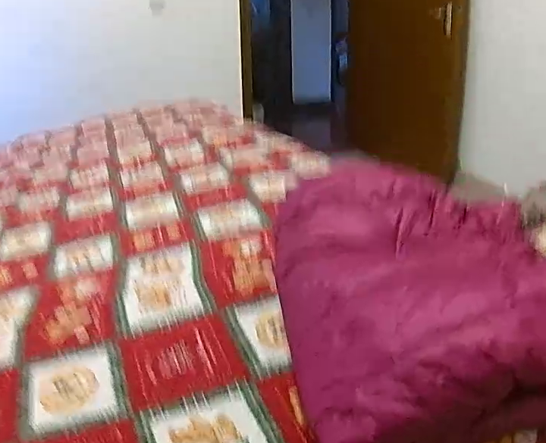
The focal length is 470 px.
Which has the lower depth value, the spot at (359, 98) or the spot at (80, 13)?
spot at (80, 13)

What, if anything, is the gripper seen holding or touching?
Nothing; no gripper is visible

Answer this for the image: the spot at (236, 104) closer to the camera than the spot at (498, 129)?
no

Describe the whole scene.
A wide surface covered in a red and white checked cloth with printed motifs fills much of a pale-walled room. A puffy magenta bundle of fabric lies on the right, and a brown wooden door stands open in the background, with a dim space beyond it. The picture is somewhat blurry.

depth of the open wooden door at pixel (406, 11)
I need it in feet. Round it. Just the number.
8

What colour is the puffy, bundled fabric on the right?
Magenta, or purplish pink

